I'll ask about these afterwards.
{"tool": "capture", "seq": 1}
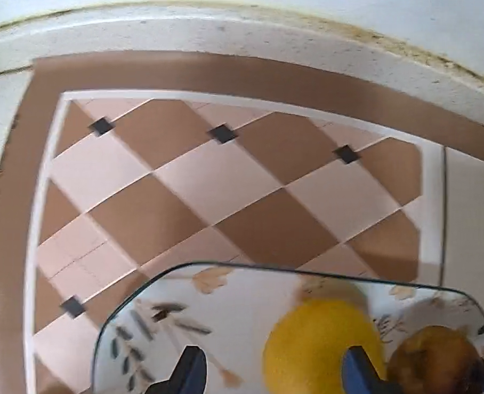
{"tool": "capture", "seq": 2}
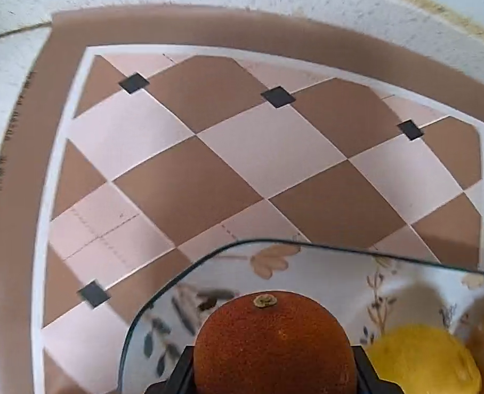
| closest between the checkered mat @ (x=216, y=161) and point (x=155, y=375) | point (x=155, y=375) |
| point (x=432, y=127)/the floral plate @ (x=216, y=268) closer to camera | the floral plate @ (x=216, y=268) |
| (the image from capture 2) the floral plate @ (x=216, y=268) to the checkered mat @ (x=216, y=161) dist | 6 centimetres |
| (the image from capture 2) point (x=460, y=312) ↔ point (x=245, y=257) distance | 13 centimetres |
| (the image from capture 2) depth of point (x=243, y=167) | 17 centimetres |
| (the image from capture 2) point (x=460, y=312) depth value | 15 centimetres |
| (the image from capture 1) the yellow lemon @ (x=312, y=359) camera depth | 14 centimetres |
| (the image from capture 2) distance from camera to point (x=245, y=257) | 14 centimetres |
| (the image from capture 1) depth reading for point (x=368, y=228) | 20 centimetres |
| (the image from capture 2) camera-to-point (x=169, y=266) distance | 16 centimetres |
